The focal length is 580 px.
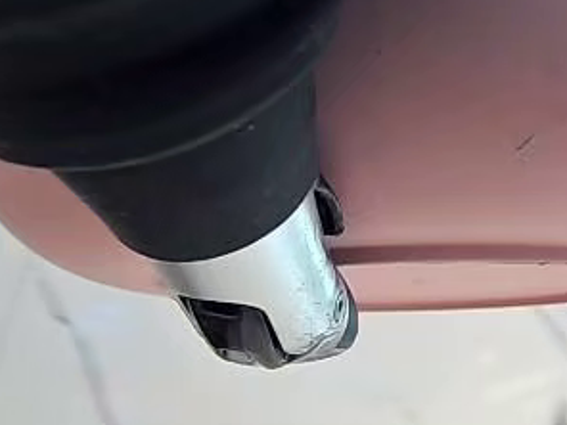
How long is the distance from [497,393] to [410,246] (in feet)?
1.826

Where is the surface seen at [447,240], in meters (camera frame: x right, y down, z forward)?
(0.033, 0.006, 0.114)

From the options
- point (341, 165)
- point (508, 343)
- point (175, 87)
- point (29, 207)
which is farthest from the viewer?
point (508, 343)

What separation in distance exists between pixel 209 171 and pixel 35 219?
0.354 feet

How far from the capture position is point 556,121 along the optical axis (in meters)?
0.090

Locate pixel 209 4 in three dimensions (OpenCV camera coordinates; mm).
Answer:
(-7, -19, 54)

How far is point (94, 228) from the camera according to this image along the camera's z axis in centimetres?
16.2

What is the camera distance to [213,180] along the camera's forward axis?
0.243 ft

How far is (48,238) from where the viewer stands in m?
0.172

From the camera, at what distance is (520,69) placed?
0.286 feet

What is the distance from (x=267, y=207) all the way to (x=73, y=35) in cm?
3.5

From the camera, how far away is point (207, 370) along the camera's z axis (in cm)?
60.4

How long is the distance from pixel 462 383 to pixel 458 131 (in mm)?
572

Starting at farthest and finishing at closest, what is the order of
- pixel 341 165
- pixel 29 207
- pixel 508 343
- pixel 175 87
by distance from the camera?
pixel 508 343
pixel 29 207
pixel 341 165
pixel 175 87

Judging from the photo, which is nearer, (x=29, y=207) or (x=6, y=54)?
(x=6, y=54)

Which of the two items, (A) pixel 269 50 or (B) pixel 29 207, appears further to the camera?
(B) pixel 29 207

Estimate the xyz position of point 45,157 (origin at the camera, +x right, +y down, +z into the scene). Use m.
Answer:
(-0.026, -0.006, 0.067)

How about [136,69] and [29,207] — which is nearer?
[136,69]

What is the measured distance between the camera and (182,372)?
1.976 feet

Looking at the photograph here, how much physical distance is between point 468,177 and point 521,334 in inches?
23.68

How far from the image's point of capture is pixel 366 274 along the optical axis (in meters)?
0.182

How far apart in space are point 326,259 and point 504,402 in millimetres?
569

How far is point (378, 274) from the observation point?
18.8 cm
